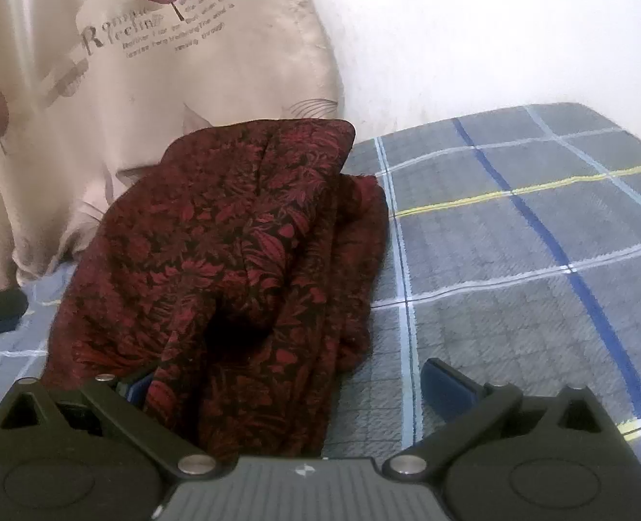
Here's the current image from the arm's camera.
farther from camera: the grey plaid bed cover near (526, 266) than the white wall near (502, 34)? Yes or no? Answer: No.
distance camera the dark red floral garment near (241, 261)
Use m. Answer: 0.135 m.
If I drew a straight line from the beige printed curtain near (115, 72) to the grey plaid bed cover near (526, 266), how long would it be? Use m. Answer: Roughly 0.502 m in a straight line.
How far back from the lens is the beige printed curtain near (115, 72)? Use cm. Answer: Around 37.5 cm.
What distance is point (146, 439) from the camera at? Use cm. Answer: It's about 5.9 cm away.
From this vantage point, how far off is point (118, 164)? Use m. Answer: 0.454 m or so.
